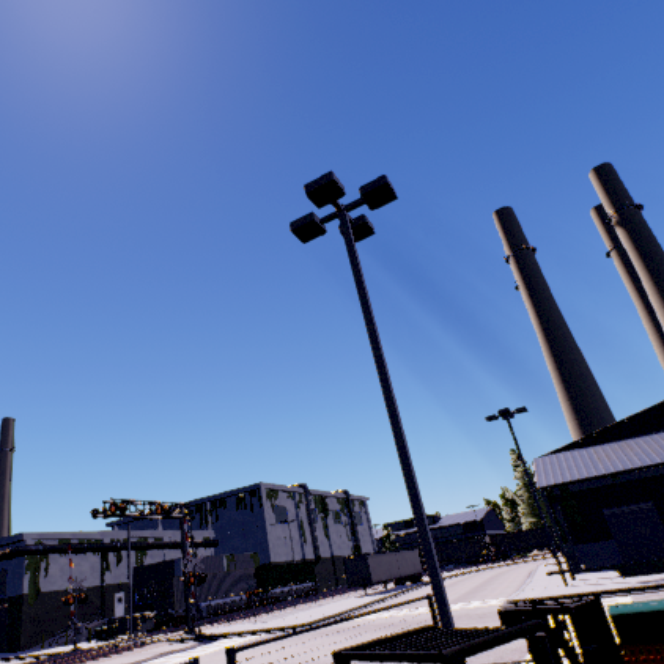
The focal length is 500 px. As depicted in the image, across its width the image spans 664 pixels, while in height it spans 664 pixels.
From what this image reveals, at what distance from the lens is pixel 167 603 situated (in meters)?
40.4

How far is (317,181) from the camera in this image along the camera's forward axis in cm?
1076

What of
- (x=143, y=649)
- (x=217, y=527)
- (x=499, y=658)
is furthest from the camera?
(x=217, y=527)

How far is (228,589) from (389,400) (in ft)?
148

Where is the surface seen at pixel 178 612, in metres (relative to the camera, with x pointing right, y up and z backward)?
(-13.00, -23.45, -40.00)

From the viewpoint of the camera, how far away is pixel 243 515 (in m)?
71.8

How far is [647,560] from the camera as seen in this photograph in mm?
35094

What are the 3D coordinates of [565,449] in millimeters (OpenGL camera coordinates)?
(16756, -8647, -39105)

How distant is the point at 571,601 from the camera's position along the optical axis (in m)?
3.71

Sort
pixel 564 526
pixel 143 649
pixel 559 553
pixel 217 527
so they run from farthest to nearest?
1. pixel 559 553
2. pixel 217 527
3. pixel 564 526
4. pixel 143 649

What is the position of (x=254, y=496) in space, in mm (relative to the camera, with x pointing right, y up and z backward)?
(-11820, -24040, -71992)

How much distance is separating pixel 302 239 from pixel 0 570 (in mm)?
56167

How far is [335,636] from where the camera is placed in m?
23.6

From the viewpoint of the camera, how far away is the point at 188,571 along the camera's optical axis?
34633mm

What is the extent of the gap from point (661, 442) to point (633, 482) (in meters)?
3.88

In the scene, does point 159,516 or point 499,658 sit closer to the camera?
point 499,658

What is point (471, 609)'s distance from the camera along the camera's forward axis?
2656 cm

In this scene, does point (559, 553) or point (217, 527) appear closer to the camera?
point (217, 527)

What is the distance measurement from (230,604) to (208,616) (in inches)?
261

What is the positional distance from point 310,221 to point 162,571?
56.7m

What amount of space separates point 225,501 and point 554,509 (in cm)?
4972

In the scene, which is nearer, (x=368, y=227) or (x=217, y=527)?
(x=368, y=227)

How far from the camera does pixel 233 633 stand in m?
30.4
